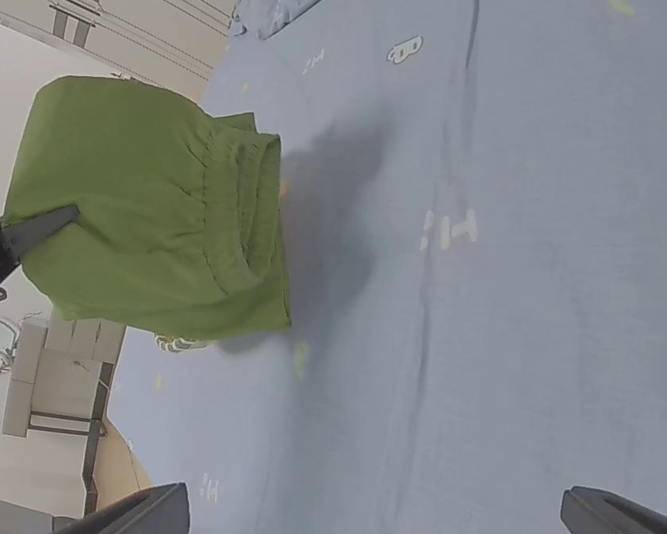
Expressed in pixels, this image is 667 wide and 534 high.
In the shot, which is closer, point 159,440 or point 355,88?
point 355,88

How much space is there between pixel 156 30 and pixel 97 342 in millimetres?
2302

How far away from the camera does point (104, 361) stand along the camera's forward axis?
297.6cm

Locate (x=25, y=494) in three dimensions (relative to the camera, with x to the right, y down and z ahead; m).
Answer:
(-2.612, 1.829, 2.669)

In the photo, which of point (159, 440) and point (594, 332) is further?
point (159, 440)

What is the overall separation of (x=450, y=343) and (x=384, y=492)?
0.120 m

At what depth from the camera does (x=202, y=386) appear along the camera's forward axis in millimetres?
552

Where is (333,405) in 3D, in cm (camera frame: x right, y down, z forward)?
(-0.1, 11.9, 34.1)

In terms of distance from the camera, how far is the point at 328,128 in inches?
19.68

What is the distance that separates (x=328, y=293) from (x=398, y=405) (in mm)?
140

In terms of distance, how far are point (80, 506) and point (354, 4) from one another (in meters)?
4.093

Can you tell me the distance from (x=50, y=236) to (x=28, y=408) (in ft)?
10.664

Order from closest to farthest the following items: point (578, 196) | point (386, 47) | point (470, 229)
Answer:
point (578, 196), point (470, 229), point (386, 47)

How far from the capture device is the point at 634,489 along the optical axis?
0.155 metres

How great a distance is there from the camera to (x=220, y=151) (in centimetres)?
36.5

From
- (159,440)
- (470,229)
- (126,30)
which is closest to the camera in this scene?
(470,229)

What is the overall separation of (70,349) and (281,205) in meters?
3.068

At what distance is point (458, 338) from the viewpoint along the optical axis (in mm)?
268

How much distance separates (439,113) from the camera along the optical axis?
355 millimetres

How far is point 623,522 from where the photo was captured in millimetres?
59

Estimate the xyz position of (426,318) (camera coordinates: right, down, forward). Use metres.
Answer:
(0.068, 0.038, 0.295)

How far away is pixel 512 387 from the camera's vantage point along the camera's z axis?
0.227 metres

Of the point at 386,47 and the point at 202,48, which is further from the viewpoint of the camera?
the point at 202,48
